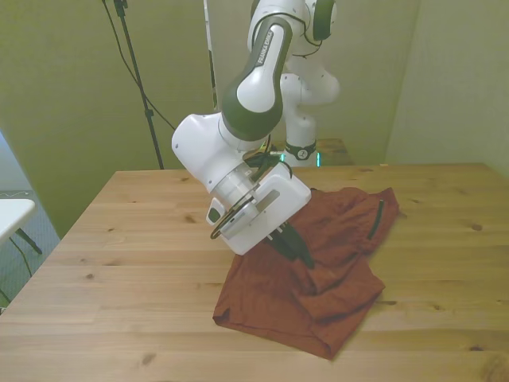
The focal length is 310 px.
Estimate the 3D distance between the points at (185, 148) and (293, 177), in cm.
18.9
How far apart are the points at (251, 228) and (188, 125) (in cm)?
21.2
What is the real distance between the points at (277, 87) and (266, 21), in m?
0.151
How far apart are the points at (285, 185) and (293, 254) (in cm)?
13.8
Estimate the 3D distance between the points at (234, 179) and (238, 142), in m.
0.067
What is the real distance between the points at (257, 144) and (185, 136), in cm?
12.4
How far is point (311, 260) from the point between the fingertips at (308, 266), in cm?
1.3
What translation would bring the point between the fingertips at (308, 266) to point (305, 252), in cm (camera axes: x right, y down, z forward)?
-0.5, -2.6, -0.6
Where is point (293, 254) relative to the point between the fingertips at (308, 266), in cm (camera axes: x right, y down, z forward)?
-2.6, -2.2, -0.1
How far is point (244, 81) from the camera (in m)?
0.487
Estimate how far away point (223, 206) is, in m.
0.548
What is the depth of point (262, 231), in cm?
55.9
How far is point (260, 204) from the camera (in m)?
0.542
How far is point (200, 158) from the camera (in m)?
0.530
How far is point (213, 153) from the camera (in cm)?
53.0
